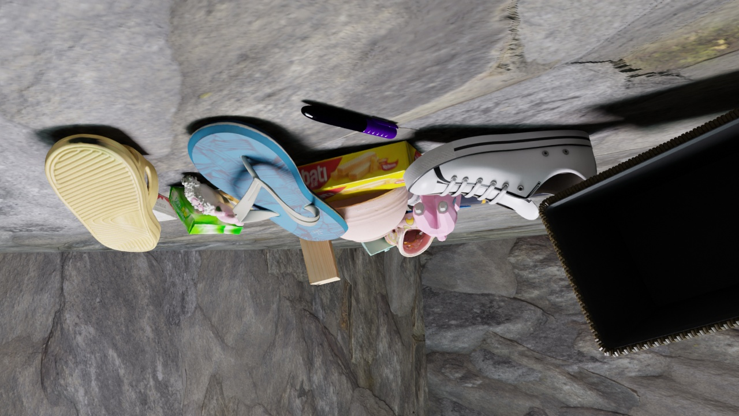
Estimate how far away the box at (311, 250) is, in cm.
95.5
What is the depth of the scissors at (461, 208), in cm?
105.7
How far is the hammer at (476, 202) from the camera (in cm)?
107.8
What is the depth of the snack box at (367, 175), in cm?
72.3
